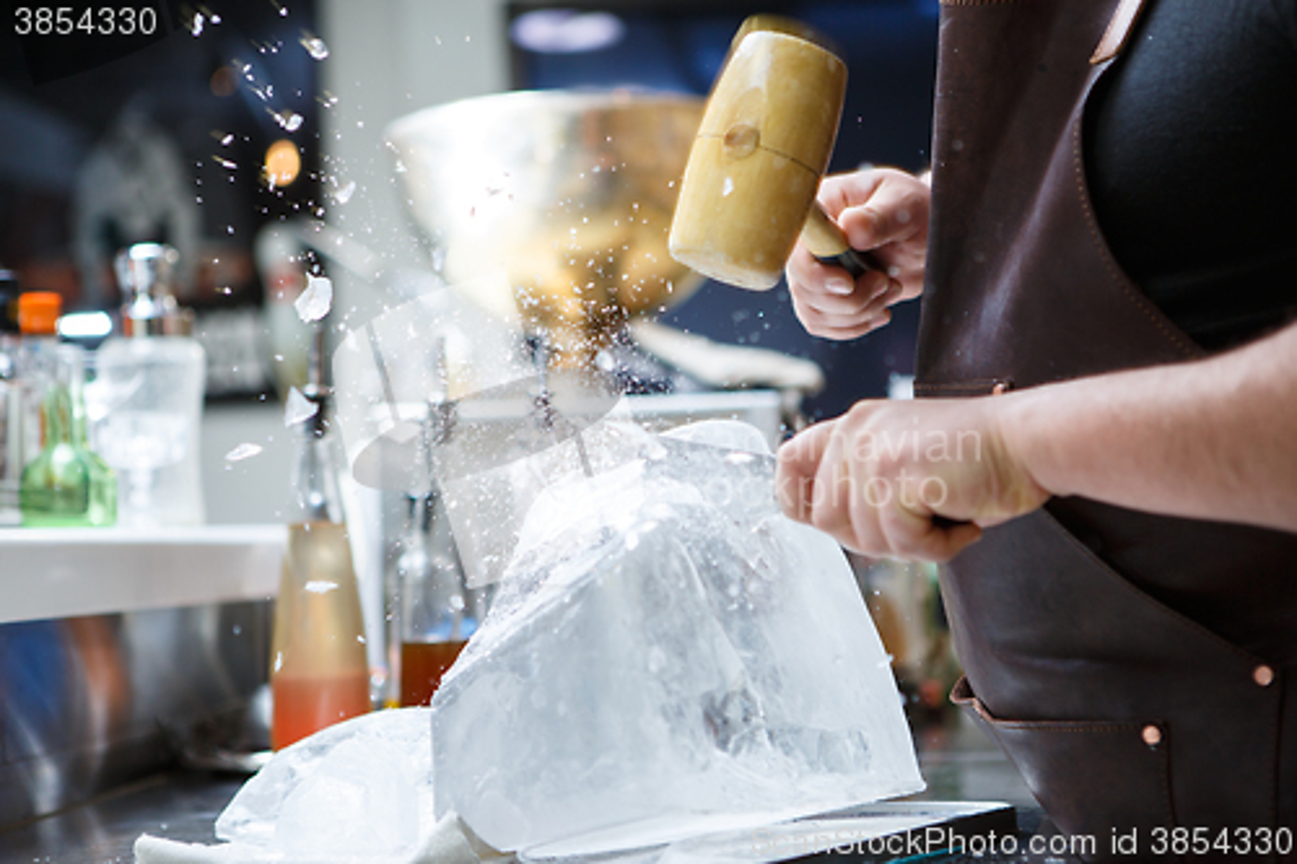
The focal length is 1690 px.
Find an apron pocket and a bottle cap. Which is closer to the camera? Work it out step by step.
Apron pocket: at (1090, 777), depth ≈ 83.2 cm
Bottle cap: at (151, 291), depth ≈ 144.0 cm
Comparison: 83.2 < 144.0
Answer: apron pocket
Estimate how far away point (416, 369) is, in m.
1.204
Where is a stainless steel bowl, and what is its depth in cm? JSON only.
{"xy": [553, 206], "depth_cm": 129.4}
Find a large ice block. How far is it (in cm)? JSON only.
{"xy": [667, 662], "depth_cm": 84.1}
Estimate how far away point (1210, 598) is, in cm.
79.2
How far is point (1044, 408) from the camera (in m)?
0.726
